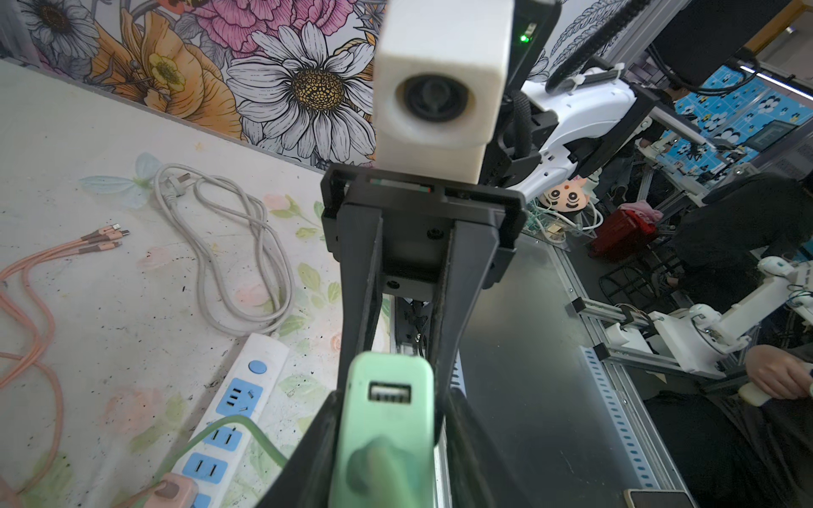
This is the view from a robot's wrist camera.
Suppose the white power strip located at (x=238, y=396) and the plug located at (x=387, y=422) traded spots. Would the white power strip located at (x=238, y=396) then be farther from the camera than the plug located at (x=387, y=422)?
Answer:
no
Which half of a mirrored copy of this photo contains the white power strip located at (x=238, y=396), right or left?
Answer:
right
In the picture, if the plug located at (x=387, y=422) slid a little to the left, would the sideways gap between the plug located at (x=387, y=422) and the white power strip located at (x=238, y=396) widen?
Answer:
no
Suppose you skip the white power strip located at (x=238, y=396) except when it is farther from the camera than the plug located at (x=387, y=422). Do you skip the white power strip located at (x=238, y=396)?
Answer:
no
